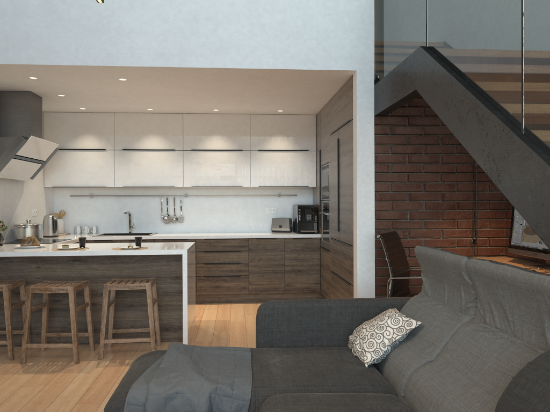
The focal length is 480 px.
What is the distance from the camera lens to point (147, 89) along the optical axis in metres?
4.83

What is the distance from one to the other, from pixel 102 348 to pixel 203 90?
104 inches

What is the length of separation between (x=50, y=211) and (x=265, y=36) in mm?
3821

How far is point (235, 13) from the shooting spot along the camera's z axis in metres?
4.07

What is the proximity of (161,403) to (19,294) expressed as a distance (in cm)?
271

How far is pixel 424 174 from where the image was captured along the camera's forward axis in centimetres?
422

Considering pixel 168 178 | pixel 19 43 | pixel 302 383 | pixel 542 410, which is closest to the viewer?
pixel 542 410

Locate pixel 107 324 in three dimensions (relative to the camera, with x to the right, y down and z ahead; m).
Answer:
(-1.48, 1.05, 4.22)

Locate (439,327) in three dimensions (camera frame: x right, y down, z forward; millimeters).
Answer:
(811, 599, 2346)

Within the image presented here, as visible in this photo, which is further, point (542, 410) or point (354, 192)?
point (354, 192)

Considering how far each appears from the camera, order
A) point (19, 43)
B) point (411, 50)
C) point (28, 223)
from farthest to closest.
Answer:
1. point (28, 223)
2. point (19, 43)
3. point (411, 50)

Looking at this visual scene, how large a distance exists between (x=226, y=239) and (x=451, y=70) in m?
3.72

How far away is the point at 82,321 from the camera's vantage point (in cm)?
420

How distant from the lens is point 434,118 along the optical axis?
13.9 ft

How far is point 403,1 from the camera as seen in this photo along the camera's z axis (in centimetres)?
356

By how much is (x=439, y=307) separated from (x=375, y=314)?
1.46 feet

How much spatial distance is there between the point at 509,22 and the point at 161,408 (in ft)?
7.67

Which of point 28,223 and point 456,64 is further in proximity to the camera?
point 28,223

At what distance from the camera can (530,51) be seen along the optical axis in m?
2.03

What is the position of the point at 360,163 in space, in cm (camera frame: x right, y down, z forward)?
(75, -37, 417)

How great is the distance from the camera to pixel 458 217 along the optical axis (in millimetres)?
4248

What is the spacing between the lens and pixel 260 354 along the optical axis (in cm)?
260

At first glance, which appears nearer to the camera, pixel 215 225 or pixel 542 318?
pixel 542 318
